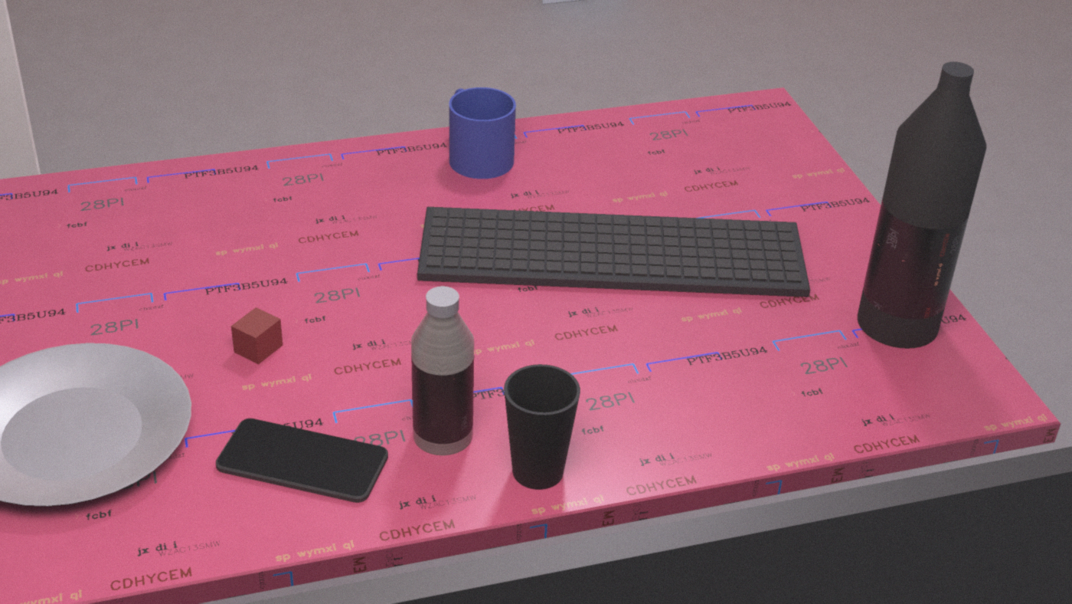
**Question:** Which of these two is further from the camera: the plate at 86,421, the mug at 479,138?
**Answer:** The mug

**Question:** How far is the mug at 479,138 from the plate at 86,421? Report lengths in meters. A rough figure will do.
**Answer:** 0.6 m

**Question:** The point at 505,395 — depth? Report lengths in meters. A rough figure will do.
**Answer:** 1.3 m

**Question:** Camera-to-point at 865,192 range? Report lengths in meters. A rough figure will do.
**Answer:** 1.8 m

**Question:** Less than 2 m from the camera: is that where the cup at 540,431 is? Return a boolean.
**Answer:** True

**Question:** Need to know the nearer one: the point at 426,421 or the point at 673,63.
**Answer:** The point at 426,421

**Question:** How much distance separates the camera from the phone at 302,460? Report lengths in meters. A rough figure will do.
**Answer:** 1.4 m

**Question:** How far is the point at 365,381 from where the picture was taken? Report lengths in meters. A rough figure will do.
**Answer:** 1.5 m

